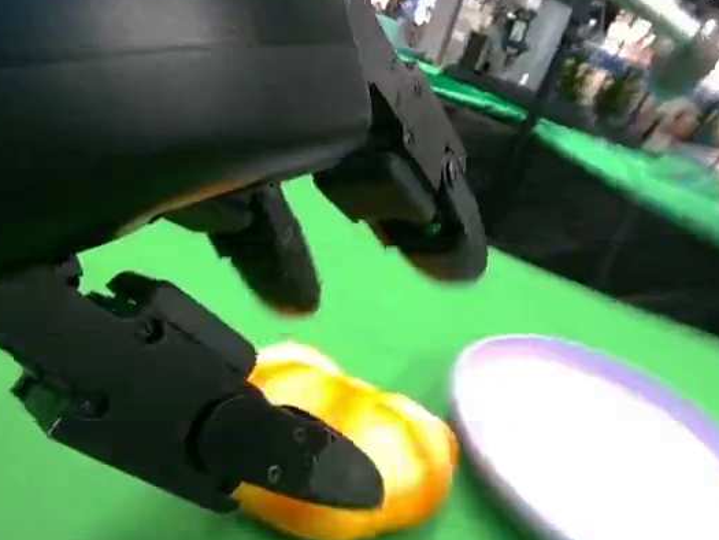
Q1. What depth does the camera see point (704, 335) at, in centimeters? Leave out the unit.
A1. 89.2

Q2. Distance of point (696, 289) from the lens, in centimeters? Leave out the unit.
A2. 88.4

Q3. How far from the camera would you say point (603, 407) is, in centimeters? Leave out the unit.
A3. 35.0

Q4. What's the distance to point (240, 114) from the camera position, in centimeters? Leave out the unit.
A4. 7.1

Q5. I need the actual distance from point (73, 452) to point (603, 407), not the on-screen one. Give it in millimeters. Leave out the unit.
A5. 309

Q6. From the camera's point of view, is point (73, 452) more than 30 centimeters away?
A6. no

